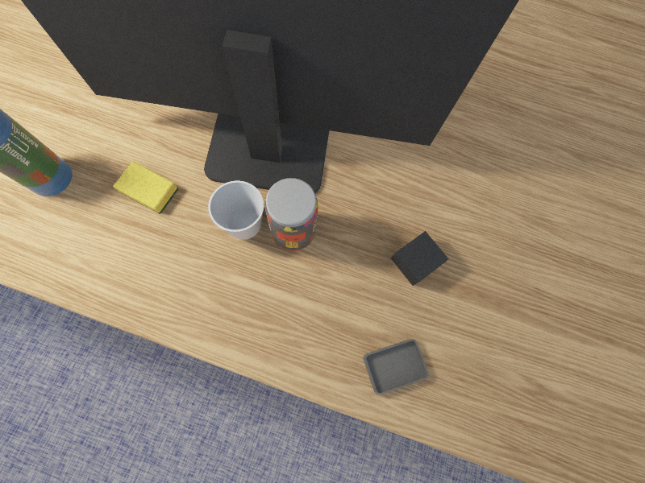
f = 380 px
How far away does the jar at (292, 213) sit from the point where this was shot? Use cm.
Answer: 54.4cm.
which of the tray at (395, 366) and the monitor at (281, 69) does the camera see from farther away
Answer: The tray.
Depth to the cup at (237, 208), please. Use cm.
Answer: 68.2cm.
